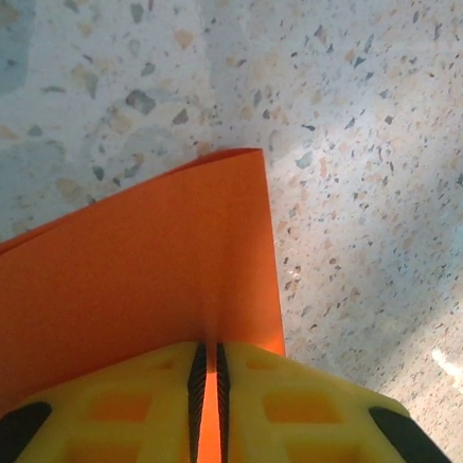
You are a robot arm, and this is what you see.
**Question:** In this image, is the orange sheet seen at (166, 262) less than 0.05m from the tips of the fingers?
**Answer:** yes

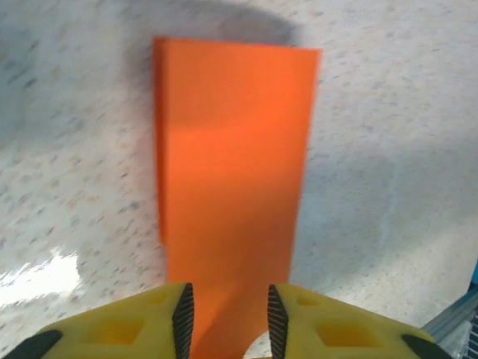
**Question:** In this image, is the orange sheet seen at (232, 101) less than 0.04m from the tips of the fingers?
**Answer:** no

